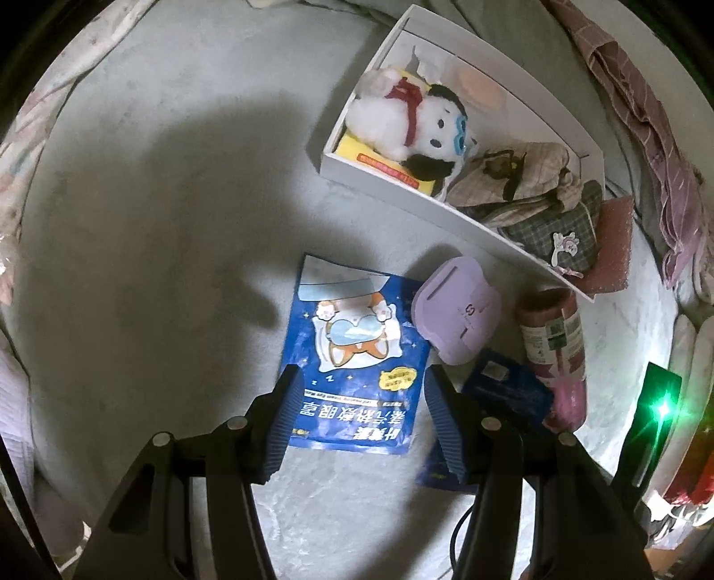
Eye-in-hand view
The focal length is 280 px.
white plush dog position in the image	[411, 121]
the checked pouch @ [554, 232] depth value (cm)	17
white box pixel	[402, 190]
